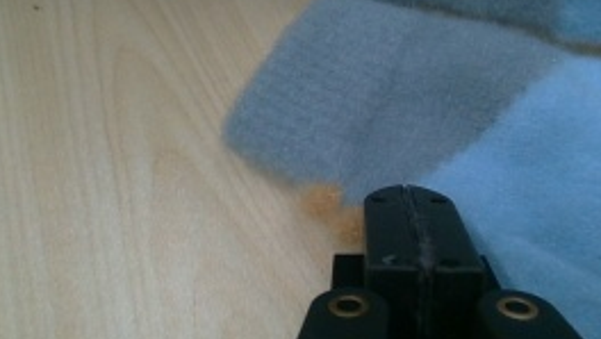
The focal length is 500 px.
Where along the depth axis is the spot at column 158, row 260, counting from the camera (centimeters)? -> About 12.4 cm.
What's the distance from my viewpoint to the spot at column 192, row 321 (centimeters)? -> About 11.5 cm.
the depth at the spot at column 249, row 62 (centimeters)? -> About 14.9 cm.
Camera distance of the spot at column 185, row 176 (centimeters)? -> About 13.4 cm.
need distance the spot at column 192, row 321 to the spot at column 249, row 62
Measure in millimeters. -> About 75 mm.
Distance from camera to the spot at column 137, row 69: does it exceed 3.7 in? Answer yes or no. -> Yes.
